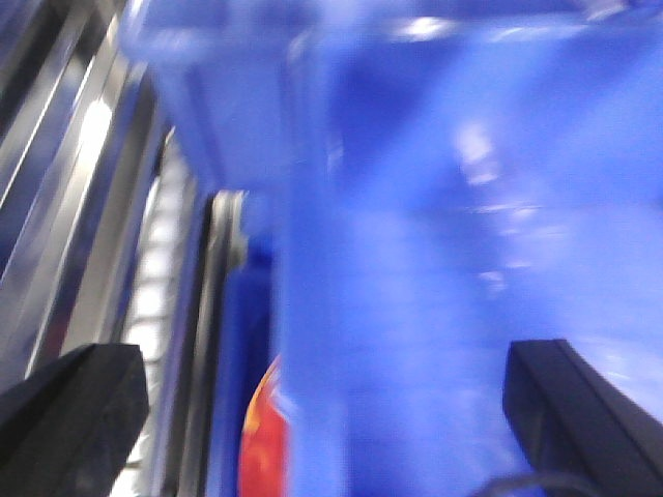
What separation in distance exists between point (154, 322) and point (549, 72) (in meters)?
0.359

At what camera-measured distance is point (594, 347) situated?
0.362 m

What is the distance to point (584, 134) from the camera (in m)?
0.367

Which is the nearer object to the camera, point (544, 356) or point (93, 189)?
point (544, 356)

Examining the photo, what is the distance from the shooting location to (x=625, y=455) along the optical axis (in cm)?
8.1

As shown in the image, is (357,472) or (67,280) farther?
(67,280)

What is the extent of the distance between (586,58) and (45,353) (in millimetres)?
424

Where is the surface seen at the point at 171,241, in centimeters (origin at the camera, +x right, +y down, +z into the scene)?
(-14.1, 1.5, 49.5)

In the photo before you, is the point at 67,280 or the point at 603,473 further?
the point at 67,280

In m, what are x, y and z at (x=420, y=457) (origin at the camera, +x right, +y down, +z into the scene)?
(0.063, 0.142, 0.318)

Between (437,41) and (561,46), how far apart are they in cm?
7.4

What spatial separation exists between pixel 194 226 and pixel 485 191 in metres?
0.274

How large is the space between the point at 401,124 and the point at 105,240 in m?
0.273

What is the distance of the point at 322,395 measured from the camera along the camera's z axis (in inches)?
7.04

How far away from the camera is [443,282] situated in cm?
39.1

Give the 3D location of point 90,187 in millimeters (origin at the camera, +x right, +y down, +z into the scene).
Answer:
(-208, -35, 475)

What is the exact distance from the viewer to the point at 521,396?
109 mm

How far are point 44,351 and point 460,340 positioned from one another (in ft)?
1.011

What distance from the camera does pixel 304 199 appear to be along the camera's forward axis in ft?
0.759

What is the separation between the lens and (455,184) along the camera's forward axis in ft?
1.304

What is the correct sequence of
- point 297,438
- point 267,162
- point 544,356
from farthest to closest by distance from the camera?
1. point 267,162
2. point 297,438
3. point 544,356

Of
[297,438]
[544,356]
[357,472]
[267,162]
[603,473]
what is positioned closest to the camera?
[603,473]

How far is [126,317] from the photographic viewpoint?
44.5cm
